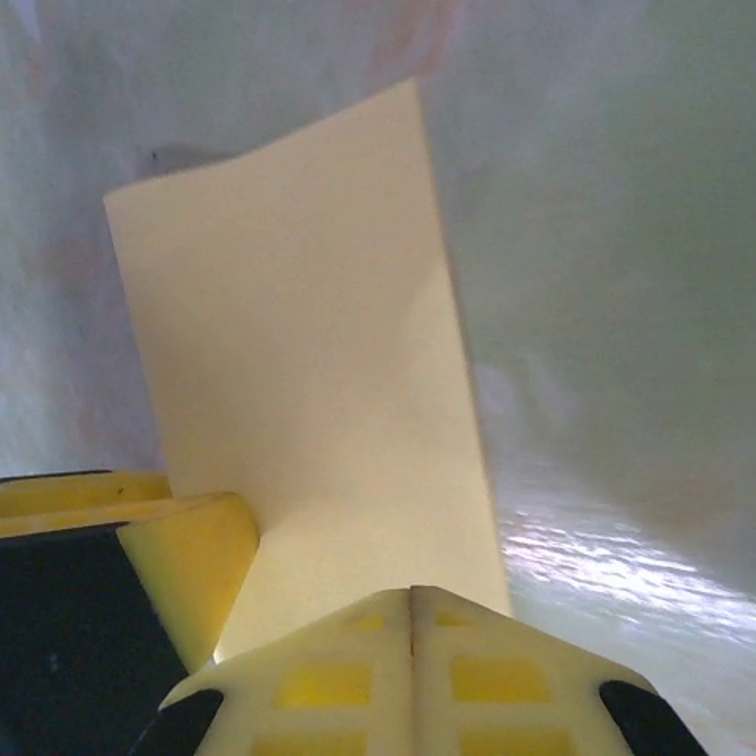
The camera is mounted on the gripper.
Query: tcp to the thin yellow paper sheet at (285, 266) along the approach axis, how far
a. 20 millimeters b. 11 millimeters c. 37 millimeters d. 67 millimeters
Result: d
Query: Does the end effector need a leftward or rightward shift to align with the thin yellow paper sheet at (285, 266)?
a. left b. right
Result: a
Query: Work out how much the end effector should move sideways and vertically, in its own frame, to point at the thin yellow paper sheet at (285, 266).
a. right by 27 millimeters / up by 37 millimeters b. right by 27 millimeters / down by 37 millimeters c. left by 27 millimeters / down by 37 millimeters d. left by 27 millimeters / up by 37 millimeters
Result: d
